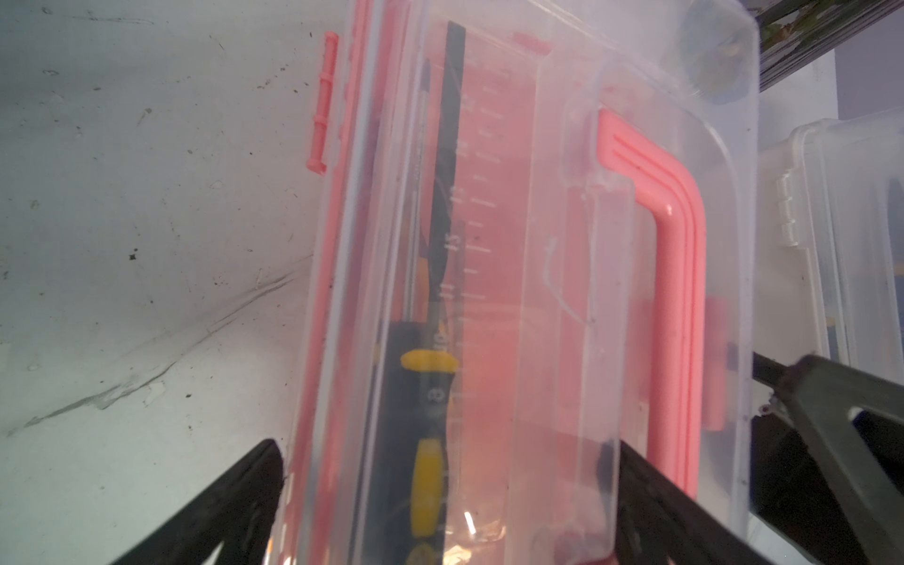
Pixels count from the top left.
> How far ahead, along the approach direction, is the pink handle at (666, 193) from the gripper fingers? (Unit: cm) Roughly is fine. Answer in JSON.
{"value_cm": 3}
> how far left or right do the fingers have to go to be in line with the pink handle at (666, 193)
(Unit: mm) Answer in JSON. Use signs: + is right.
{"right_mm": 66}
